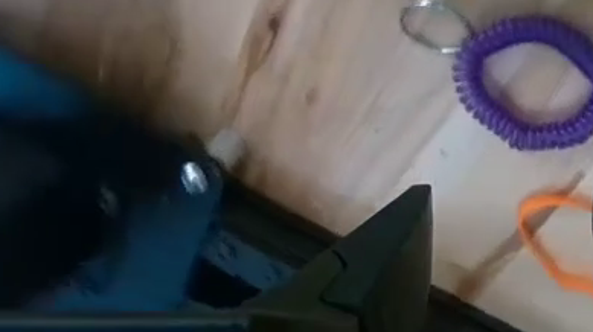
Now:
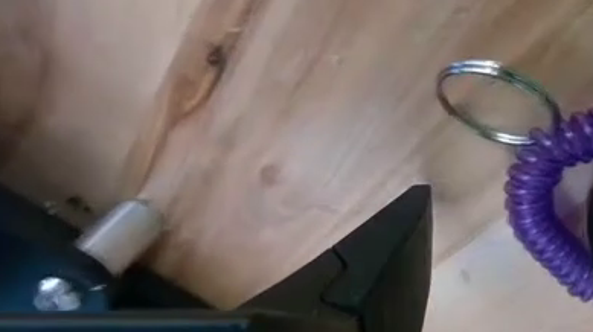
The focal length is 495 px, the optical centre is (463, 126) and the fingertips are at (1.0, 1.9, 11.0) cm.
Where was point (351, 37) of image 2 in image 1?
out of view
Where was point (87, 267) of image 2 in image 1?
[210, 164]
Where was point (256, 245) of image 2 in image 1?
[306, 152]
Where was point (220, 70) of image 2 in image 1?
[275, 33]
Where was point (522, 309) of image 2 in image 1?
[486, 173]
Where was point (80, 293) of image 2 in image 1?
[208, 180]
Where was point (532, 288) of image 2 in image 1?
[489, 155]
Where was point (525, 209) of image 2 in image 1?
[467, 93]
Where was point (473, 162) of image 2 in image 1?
[432, 70]
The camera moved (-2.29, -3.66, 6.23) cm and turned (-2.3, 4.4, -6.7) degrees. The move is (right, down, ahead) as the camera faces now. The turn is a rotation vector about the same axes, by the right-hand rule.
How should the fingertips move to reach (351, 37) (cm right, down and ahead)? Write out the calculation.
Same point in image 1: out of view, so can't triangulate
Estimated depth: about 9.7 cm
Right of the camera = (x - centre x) * depth / focal length = (351 - 463) * 9.7 / 495 = -2.2 cm
Down from the camera = (y - centre y) * depth / focal length = (37 - 126) * 9.7 / 495 = -1.7 cm
Offset = (right, down, depth) - fingertips = (-2.2, -1.7, 9.7) - (1.0, 1.9, 11.0) = (-3.2, -3.6, -1.3) cm
Between the fingers? no
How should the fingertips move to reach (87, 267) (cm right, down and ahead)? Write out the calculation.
Same point in image 1: (210, 164)
Lens distortion: small
Corrected for the turn = (210, 164) rotated by (2.3, -4.4, 6.7) degrees = (159, 112)
Shift in y = 112 - 267 = -155 px
Pixels from centre = 112 - 126 = -14 px
Depth = (focal length * move down - pixels from centre * move ahead) / shift = (495 * (-3.66) - (-14) * 6.23) / (-155) = (-1811.7 - (-87.22)) / (-155) = -1724.48 / (-155) = 11.1 cm
Right of the camera: about -8.6 cm
Down from the camera: about 3.2 cm
Offset = (right, down, depth) - fingertips = (-8.6, 3.2, 11.1) - (1.0, 1.9, 11.0) = (-9.6, 1.3, 0.1) cm
Between the fingers? no
